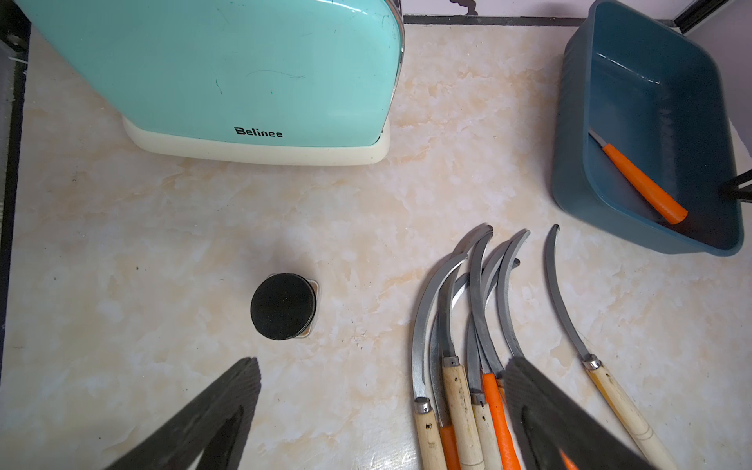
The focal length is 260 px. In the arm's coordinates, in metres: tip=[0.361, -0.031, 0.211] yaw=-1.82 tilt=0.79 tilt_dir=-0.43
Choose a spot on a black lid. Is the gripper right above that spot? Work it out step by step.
Black lid: pixel (283, 304)
Going straight down, the gripper lands at: (346, 333)
Error right in the picture ≈ -0.050 m
Error up in the picture ≈ 0.025 m
Picture right, in the arm's axes = (cos(yaw), sin(yaw)) = (cos(-1.82), sin(-1.82)) = (-0.247, -0.969)
Picture up, in the arm's axes = (-sin(yaw), cos(yaw)) = (0.969, -0.247)
Move = error right * picture right + error up * picture up = -0.050 * (-0.247, -0.969) + 0.025 * (0.969, -0.247) = (0.037, 0.042) m
Goal = tip + move = (0.361, -0.031) + (0.037, 0.042) = (0.398, 0.011) m
Length of the move = sqrt(0.037^2 + 0.042^2) = 0.056 m
Lined up (within 0.02 m)? 0.056 >= 0.02, so no
